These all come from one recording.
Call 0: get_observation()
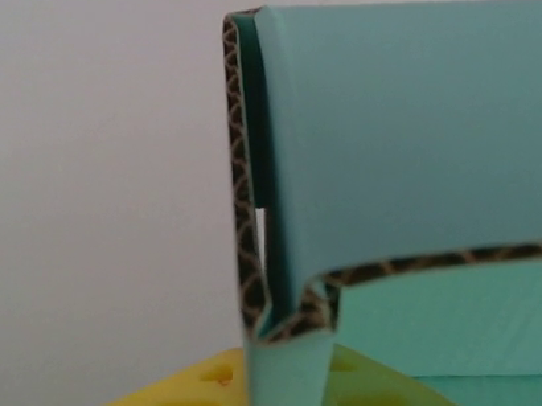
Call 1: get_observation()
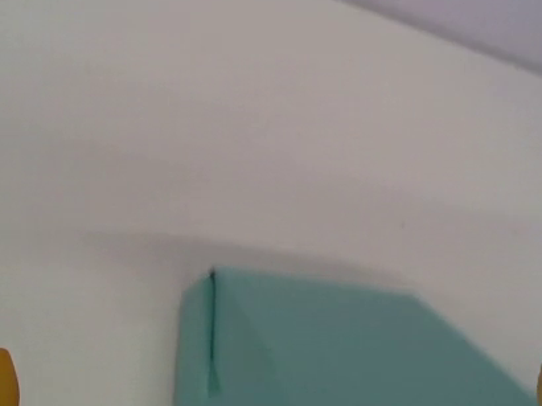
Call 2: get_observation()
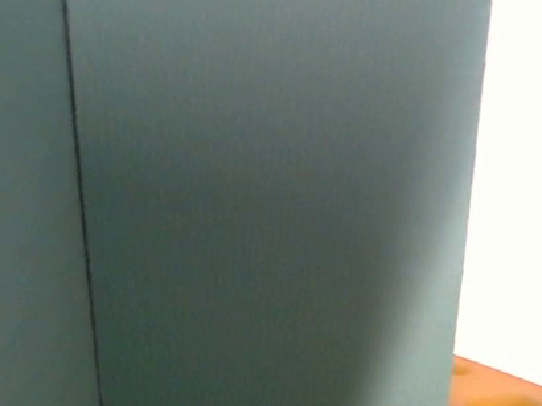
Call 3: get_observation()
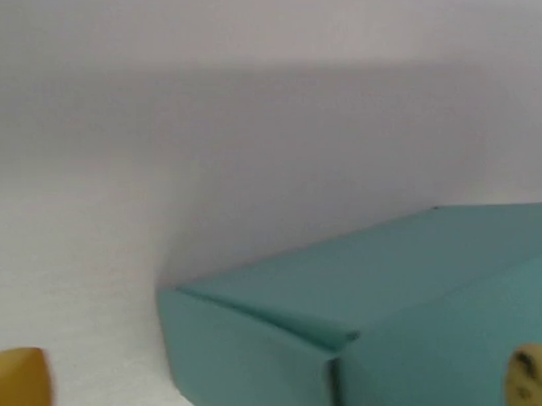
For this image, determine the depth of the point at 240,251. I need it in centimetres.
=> 20.9 cm.
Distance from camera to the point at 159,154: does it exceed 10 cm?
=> Yes.
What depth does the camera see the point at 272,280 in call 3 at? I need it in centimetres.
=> 16.2 cm.
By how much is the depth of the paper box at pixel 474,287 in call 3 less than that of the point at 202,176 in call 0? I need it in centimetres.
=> 5.0 cm.
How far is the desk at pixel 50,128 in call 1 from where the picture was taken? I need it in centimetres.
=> 33.5 cm.
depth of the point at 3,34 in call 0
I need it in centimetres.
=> 14.8 cm.
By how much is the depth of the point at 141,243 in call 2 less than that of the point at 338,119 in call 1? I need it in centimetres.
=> 39.4 cm.
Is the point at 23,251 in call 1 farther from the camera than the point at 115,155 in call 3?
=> Yes.
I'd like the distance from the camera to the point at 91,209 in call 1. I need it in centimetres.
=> 32.2 cm.
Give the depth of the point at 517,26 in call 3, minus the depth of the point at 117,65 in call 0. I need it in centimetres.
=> 13.1 cm.
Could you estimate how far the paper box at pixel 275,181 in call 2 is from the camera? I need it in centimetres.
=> 5.1 cm.
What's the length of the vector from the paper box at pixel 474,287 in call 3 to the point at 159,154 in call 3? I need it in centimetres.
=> 12.0 cm.
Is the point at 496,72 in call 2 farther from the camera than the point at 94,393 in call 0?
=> Yes.
